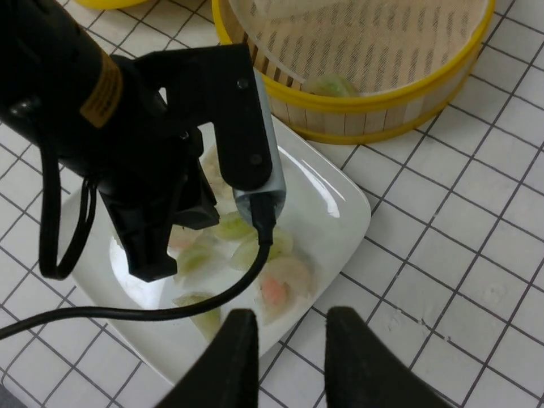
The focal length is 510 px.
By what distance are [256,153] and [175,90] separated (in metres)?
0.059

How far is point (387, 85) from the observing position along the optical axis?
0.488 meters

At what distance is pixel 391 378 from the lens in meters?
0.083

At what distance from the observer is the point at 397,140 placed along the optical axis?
0.503 metres

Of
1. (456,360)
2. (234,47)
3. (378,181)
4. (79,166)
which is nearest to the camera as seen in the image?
(79,166)

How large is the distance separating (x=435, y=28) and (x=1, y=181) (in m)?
0.464

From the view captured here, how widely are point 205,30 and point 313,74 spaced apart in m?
0.158

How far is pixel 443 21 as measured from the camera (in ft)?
1.644

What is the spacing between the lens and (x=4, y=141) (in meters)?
0.558

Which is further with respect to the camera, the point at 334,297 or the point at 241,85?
the point at 334,297

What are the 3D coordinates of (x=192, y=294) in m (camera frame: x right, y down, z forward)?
(-0.071, 0.082, 0.460)

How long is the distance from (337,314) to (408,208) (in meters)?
0.382

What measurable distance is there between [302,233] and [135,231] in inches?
8.43

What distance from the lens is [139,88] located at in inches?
10.43

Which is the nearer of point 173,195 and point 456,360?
point 173,195

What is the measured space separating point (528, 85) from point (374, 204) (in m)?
0.196

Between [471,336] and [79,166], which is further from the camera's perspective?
[471,336]

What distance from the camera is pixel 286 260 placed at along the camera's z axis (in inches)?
17.73

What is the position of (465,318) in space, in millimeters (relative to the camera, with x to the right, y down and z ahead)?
(163, 97, 434)

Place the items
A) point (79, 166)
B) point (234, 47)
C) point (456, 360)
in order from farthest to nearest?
point (456, 360), point (234, 47), point (79, 166)

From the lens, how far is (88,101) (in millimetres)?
227

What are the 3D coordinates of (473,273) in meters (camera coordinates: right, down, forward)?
(0.175, 0.061, 0.447)

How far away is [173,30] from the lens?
591 millimetres
